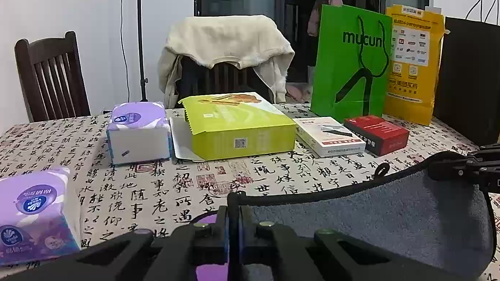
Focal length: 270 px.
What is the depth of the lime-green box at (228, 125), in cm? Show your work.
Physical size ≈ 16.8 cm
Edge pixels: (190, 129), (290, 119)
Size in pixels = √((290 − 190)² + (129 − 119)²) = 100 px
Distance = focal length × physical size / size in pixels = 270 × 16.8 / 100 = 45.4 cm
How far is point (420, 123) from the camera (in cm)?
60.2
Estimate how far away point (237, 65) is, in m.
1.32
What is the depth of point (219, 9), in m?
1.85
